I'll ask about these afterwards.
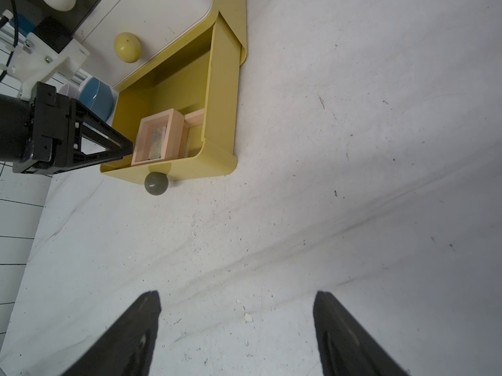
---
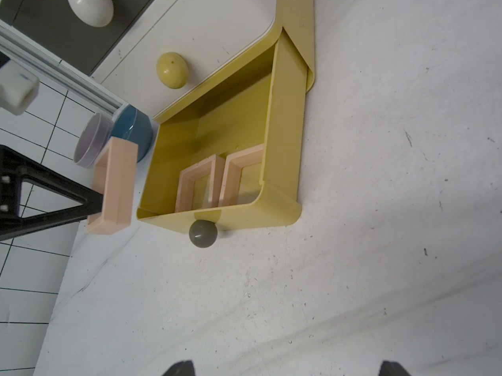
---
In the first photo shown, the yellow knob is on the left.
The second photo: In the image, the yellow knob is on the left.
